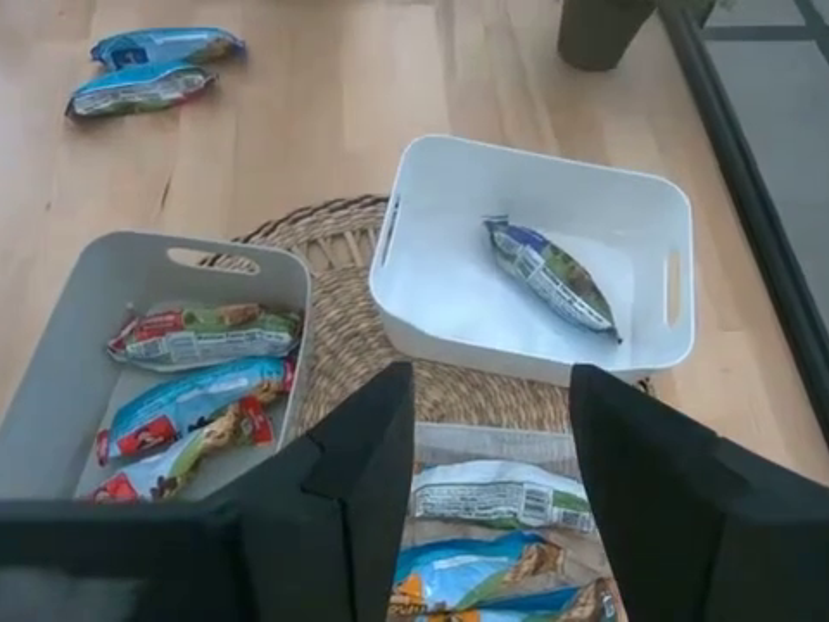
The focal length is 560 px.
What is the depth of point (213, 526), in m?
0.035
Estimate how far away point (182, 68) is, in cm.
47.9
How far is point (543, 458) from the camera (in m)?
0.361
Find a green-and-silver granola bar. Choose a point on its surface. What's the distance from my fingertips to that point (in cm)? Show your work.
Where the fingertips would meet: pixel (492, 406), depth ≈ 10.9 cm
Green-and-silver granola bar: pixel (551, 275), depth ≈ 41.2 cm
Ahead = object depth - fingertip depth = 41.2 - 10.9 = 30.3 cm
Right of the fingertips ≈ 7.3 cm
Down from the fingertips ≈ -4.4 cm
Straight-line distance = √(ahead² + right² + down²) = √(30.3² + 7.3² + (-4.4)²) = 31.5 cm
